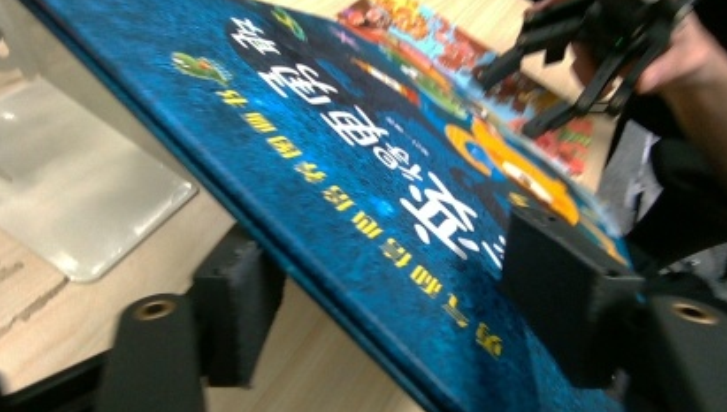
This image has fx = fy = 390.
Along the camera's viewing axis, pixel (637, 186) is sixty inches out.
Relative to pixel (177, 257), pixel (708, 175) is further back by eight inches.
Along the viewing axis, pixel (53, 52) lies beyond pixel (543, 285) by six inches.
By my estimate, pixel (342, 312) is three inches from the camera.
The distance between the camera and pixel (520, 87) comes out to fifteen inches.
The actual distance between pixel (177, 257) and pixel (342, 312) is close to seven inches.
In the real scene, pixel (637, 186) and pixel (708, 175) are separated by fifty inches, point to point.
